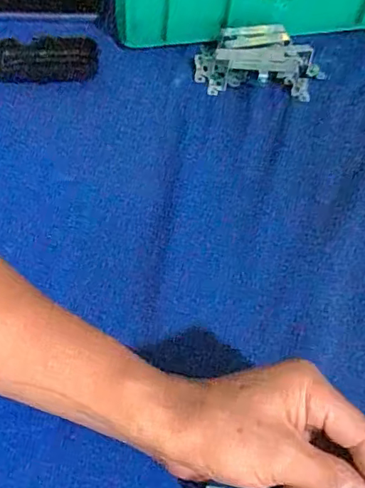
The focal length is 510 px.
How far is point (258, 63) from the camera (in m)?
0.52
